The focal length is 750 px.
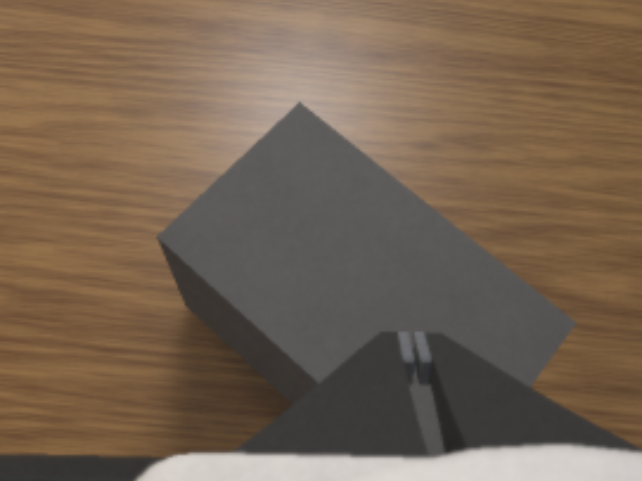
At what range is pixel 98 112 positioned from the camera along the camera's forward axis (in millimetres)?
323

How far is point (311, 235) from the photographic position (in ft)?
0.739

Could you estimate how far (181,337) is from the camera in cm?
29.2

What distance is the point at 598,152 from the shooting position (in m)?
0.329

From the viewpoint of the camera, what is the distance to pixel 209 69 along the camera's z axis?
1.092ft

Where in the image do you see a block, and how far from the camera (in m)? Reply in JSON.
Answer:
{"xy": [344, 268], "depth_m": 0.222}

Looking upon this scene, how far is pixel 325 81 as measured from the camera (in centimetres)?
33.4

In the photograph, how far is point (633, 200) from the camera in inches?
12.66

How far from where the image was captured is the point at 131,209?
30.8cm
